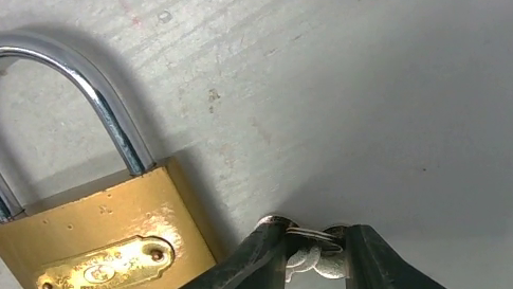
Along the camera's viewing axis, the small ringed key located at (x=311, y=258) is 155 millimetres out.
